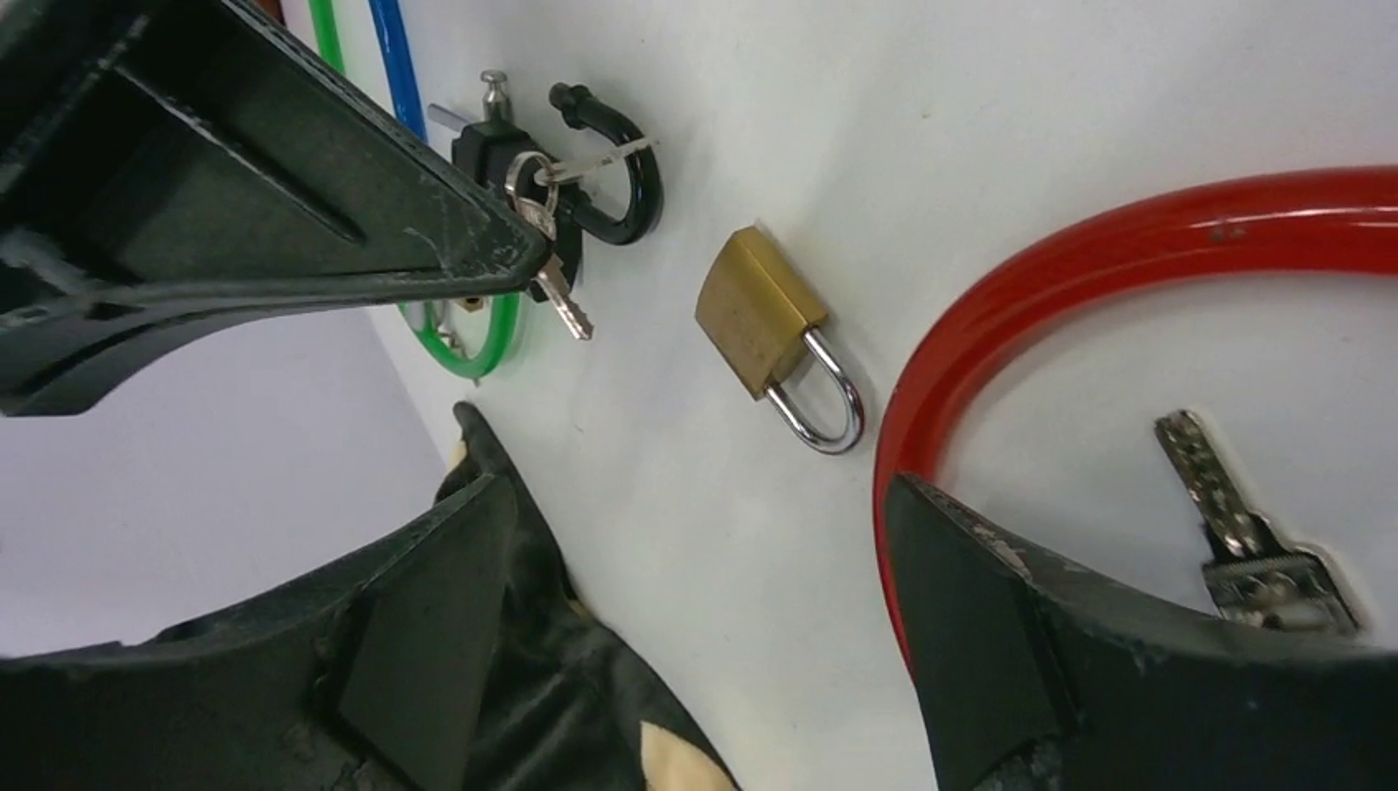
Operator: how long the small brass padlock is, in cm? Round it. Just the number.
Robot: 6
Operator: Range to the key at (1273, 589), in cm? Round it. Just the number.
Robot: 11
